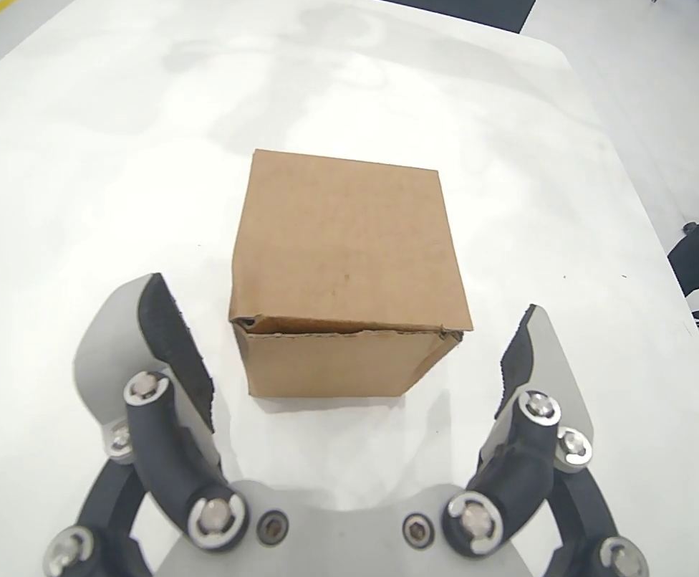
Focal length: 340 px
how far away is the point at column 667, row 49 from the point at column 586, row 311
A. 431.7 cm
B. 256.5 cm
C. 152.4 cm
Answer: A.
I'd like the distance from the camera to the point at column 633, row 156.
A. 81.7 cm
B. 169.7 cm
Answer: B.
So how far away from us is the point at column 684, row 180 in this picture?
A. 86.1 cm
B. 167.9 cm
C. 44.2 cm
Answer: B.
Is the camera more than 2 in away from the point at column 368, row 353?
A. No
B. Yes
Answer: B.
